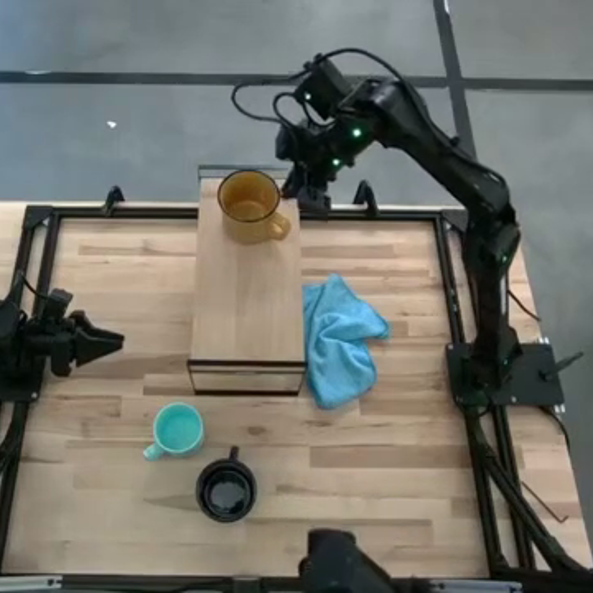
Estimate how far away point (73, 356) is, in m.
0.826
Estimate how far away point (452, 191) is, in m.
0.702
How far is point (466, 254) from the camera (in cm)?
73.9
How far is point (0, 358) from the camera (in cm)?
91.4
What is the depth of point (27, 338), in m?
0.835
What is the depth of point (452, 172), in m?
0.677
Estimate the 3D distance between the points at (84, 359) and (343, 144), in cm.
51.9
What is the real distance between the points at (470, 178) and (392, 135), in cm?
11.4
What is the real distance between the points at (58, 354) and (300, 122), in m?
0.528
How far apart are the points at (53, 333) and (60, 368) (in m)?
0.076
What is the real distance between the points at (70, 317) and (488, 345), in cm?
72.4
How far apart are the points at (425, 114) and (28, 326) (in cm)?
66.1
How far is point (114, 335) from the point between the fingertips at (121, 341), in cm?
2.3
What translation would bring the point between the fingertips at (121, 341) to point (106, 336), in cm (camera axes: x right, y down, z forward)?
-2.9, -0.7, 1.5
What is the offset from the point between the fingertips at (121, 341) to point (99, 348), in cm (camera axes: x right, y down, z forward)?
-2.7, 0.8, -3.6
